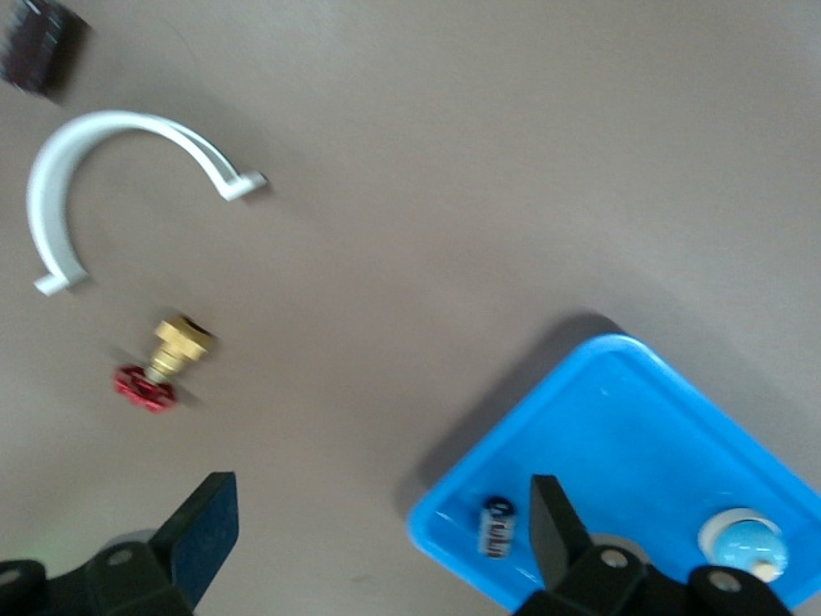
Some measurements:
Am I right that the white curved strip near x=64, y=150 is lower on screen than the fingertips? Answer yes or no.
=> no
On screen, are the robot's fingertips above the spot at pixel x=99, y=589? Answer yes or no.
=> yes
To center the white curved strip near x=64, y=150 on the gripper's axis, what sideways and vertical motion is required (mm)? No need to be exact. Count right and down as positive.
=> -245, -163
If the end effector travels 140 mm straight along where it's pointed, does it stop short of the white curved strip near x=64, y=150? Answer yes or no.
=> yes
